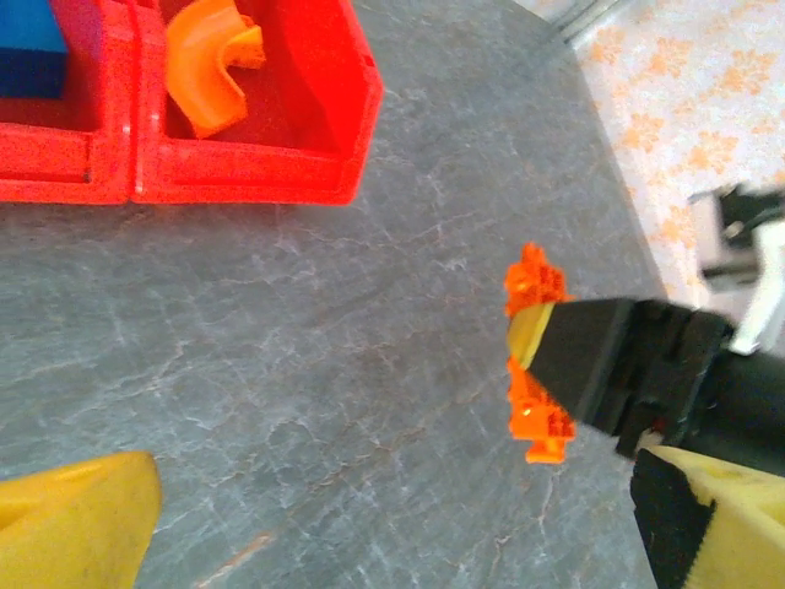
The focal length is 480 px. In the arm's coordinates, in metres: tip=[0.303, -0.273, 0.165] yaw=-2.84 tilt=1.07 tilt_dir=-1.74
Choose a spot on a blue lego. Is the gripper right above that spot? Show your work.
Blue lego: at (33, 54)
Going straight down, the gripper lands at: (166, 501)
Offset right in the image ≈ -0.093 m
Offset up in the image ≈ 0.166 m
Image right, in the arm's axes = (cos(yaw), sin(yaw)) = (cos(-2.84), sin(-2.84)) = (-0.955, -0.297)
Image up, in the arm's axes = (-sin(yaw), cos(yaw)) = (0.297, -0.955)
Move = offset right * image right + offset up * image up = -0.093 * (-0.955, -0.297) + 0.166 * (0.297, -0.955) = (0.138, -0.131) m
Goal = tip + move = (0.303, -0.273) + (0.138, -0.131) = (0.441, -0.404) m
Distance to move = sqrt(0.138^2 + (-0.131)^2) = 0.190 m
Lined up (within 0.02 m)? 0.190 >= 0.02, so no
